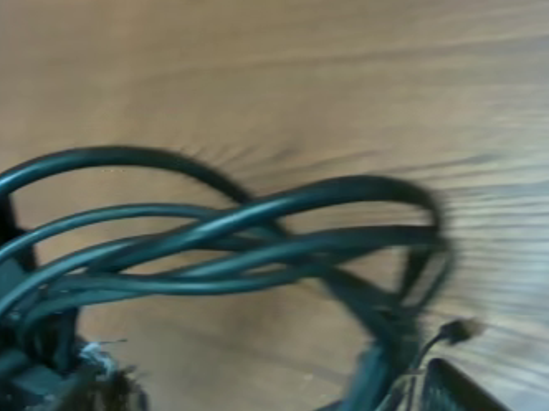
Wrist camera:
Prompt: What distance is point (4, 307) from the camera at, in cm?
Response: It's 14.6 centimeters away.

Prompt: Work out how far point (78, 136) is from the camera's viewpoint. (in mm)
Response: Close to 714 millimeters.

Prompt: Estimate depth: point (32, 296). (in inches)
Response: 5.7 inches.

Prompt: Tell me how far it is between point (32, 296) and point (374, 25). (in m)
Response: 0.423 meters or so.

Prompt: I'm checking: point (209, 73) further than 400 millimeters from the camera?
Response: yes

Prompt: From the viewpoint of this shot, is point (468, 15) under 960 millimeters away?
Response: yes

